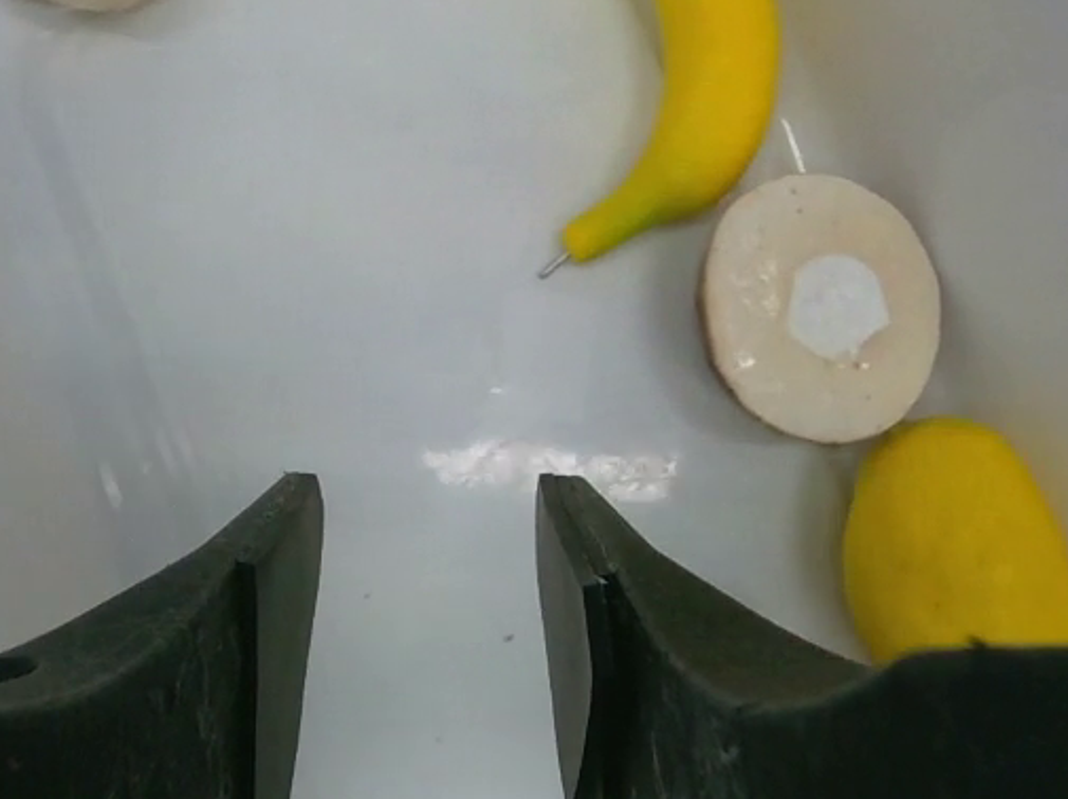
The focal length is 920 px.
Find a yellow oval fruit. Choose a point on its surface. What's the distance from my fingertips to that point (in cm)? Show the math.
Where the fingertips would meet: at (429, 491), depth ≈ 14.9 cm
Yellow oval fruit: at (961, 573), depth ≈ 25.0 cm
Ahead = object depth - fingertip depth = 25.0 - 14.9 = 10.1 cm
Right of the fingertips ≈ 14.1 cm
Down from the fingertips ≈ 3.5 cm
Straight-line distance = sqrt(ahead^2 + right^2 + down^2) = sqrt(10.1^2 + 14.1^2 + 3.5^2) = 17.7 cm
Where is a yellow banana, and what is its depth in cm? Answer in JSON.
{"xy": [705, 3], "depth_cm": 27.0}
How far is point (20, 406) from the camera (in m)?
0.27
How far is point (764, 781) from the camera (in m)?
0.05
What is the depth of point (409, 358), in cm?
28.4
